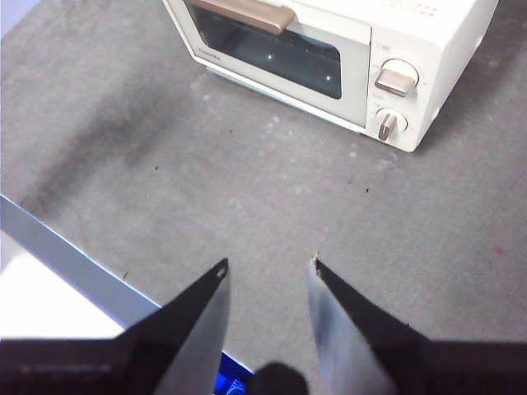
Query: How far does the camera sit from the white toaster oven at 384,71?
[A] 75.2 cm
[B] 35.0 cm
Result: [B] 35.0 cm
